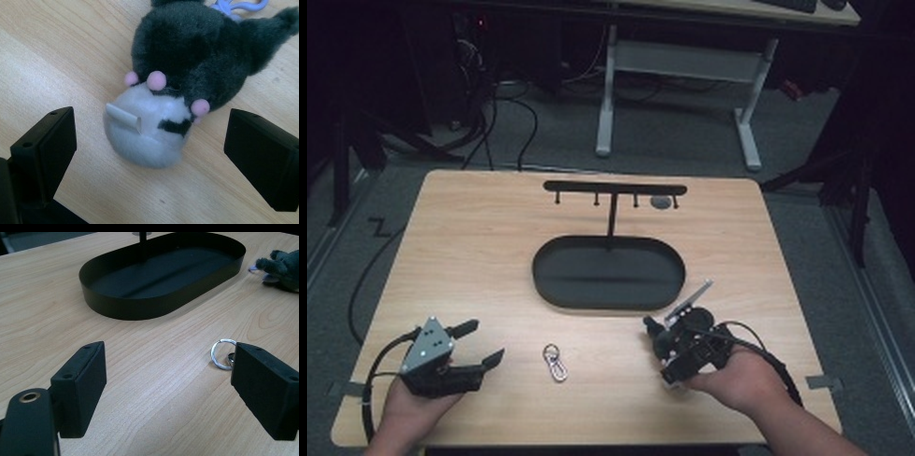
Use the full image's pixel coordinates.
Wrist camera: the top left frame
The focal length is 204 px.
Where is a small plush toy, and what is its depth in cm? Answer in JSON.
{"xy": [178, 89], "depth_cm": 10.8}
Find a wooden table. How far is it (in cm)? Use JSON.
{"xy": [6, 56], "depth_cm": 15.6}
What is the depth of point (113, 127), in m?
0.113
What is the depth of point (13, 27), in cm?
15.3
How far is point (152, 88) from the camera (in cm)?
10.5
